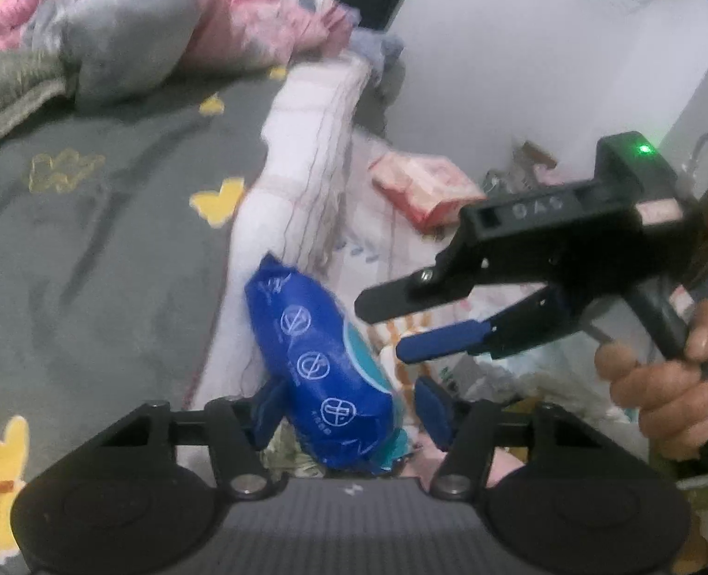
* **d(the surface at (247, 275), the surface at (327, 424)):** 10.6 centimeters
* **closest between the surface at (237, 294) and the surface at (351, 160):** The surface at (237, 294)
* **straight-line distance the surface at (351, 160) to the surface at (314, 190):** 21.6 centimeters
